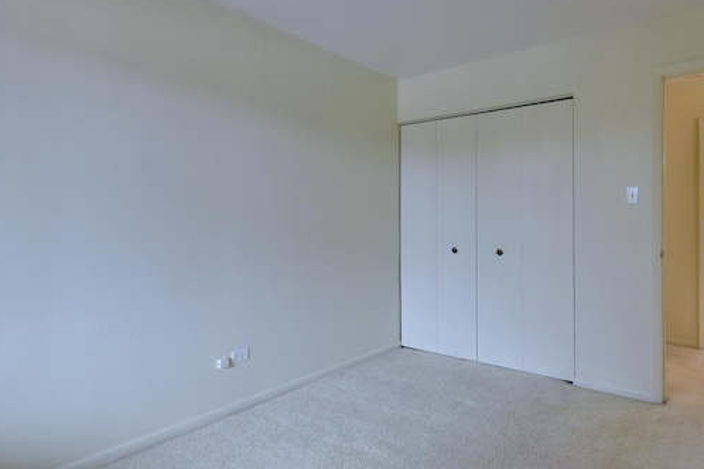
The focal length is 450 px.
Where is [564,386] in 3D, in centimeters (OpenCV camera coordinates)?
(148, 105, 302)

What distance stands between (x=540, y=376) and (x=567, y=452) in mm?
1092

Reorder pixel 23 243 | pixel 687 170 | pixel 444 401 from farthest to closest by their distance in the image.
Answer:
pixel 687 170 > pixel 444 401 > pixel 23 243

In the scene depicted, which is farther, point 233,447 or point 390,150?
point 390,150

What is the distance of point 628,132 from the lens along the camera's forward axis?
2732mm

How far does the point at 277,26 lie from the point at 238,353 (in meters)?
2.11

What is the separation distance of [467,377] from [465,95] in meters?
2.21

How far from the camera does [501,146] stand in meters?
3.38

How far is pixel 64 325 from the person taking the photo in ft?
7.08

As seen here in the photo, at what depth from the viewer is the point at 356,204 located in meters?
3.61

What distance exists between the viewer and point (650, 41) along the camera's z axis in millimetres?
2624

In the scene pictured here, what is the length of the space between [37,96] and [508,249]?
298cm

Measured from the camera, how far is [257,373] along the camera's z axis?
2.95 m

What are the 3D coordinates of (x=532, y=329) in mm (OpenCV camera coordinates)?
(1355, 712, 3261)

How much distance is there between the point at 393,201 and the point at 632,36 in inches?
85.1

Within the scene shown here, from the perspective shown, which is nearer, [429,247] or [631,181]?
[631,181]

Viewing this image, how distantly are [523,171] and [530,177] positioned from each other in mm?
72

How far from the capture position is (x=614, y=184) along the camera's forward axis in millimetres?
2804

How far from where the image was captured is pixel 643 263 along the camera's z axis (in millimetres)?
2702

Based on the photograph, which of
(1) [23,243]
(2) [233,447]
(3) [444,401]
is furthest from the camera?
(3) [444,401]

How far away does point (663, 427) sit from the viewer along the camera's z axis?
2.37 meters

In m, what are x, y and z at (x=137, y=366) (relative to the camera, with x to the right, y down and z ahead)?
(-1.08, 0.67, 2.40)

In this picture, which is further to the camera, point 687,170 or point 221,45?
point 687,170
